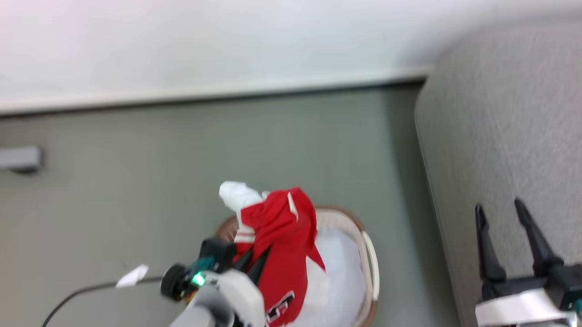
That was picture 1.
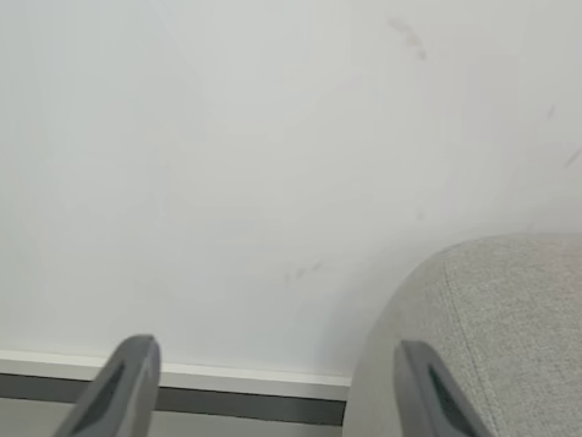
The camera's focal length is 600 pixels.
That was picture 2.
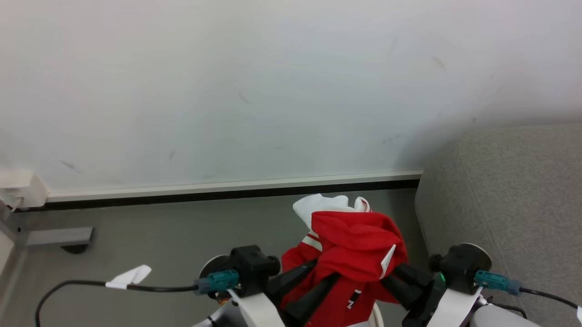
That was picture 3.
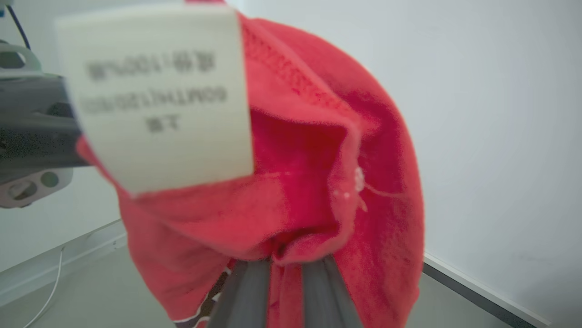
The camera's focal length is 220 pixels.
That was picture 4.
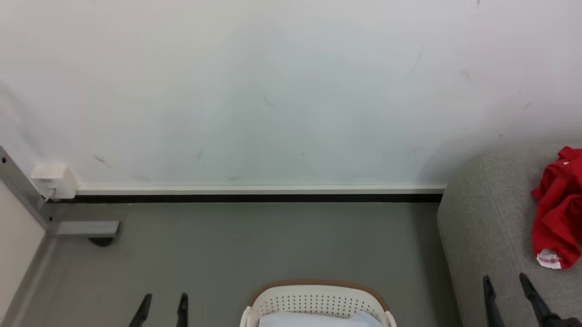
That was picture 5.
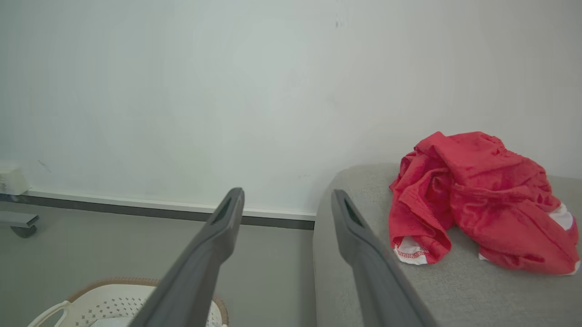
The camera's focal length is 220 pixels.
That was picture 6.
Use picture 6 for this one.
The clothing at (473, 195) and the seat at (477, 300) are 114 mm apart.
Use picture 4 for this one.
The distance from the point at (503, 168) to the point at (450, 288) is 372 mm.
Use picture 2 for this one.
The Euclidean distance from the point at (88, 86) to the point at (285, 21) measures 171 mm.
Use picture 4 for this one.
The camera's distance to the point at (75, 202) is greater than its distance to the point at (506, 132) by 143 mm.
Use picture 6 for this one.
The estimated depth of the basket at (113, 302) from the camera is 420 mm.
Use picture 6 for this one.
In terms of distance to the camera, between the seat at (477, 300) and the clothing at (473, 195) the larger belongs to the clothing.
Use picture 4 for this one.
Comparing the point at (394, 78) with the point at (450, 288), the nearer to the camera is the point at (394, 78).
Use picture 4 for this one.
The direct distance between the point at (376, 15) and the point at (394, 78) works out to 143 mm.
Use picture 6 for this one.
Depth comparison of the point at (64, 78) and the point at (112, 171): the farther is the point at (112, 171).
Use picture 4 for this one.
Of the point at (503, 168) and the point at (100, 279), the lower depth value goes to the point at (503, 168).
